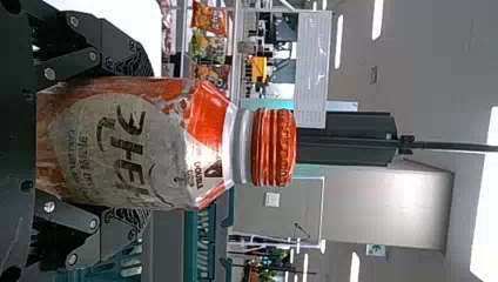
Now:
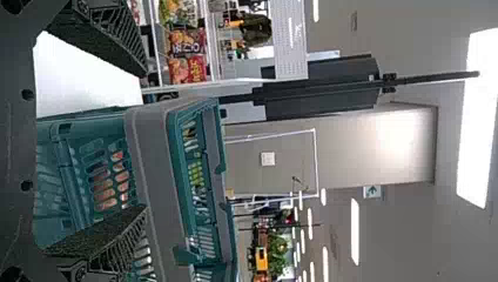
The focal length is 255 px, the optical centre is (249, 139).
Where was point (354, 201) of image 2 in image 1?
[355, 255]
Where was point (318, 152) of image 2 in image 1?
[325, 201]
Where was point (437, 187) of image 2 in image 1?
[448, 258]
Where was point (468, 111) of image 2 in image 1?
[486, 184]
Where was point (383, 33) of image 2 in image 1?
[402, 91]
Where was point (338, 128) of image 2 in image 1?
[348, 180]
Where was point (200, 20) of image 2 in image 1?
[227, 57]
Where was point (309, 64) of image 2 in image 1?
[327, 113]
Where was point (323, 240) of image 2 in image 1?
out of view
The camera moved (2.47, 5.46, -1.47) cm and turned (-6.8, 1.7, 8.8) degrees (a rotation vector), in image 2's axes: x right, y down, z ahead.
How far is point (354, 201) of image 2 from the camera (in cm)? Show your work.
Match in image 1: (355, 255)
Lens distortion: small
Corrected for the turn = (355, 255) rotated by (6.8, -1.7, -8.8) degrees = (355, 203)
Shift in y = 203 - 201 = 2 px, too small to triangulate
Depth ~ 459.7 cm
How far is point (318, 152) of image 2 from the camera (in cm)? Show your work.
Match in image 1: (325, 201)
Lens distortion: small
Corrected for the turn = (325, 201) rotated by (6.8, -1.7, -8.8) degrees = (322, 158)
Shift in y = 158 - 152 = 6 px, too small to triangulate
Depth ~ 237.8 cm
